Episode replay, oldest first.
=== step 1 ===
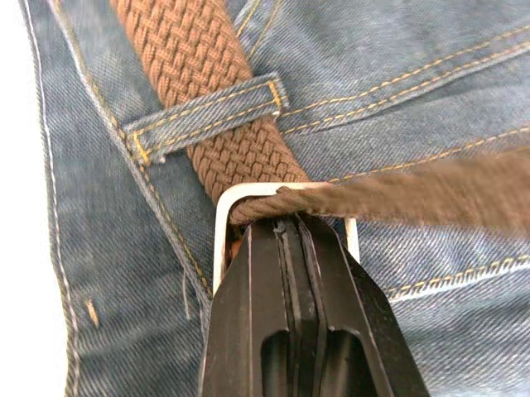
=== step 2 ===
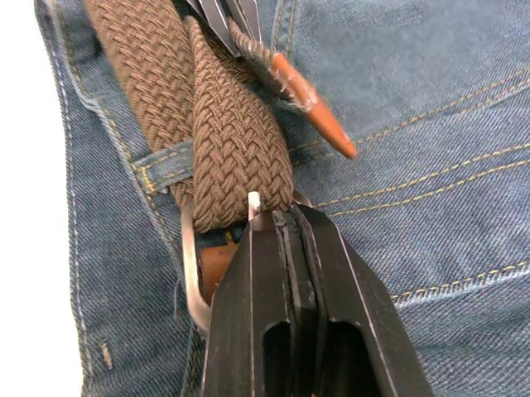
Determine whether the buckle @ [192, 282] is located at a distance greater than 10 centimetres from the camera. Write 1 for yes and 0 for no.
0
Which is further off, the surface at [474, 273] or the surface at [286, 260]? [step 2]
the surface at [474, 273]
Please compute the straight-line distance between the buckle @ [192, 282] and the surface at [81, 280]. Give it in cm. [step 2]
approx. 4.4 centimetres
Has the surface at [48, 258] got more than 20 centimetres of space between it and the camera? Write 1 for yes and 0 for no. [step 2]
0
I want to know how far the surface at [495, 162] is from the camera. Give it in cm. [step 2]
approx. 10.6 centimetres
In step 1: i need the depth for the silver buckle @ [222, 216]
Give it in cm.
approx. 8.8 centimetres
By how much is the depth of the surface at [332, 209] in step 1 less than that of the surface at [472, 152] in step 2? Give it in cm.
3.3 centimetres
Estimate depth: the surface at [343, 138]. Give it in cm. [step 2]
approx. 10.1 centimetres
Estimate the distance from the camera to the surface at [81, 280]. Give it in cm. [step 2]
approx. 10.0 centimetres
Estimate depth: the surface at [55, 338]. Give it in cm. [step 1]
approx. 9.2 centimetres
